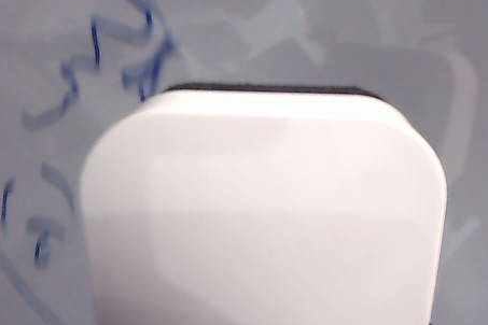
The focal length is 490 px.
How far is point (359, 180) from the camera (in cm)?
8.2
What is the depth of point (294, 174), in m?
0.081
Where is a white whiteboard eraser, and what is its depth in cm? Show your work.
Pixel: (265, 252)
Endpoints: (89, 251), (438, 251)
Apparent span = 438 - 89 = 349 px
True span ≈ 6.0 cm
Distance = focal length * true span / apparent span = 490 * 6.0 / 349 = 8.4 cm
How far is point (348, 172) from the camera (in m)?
0.082
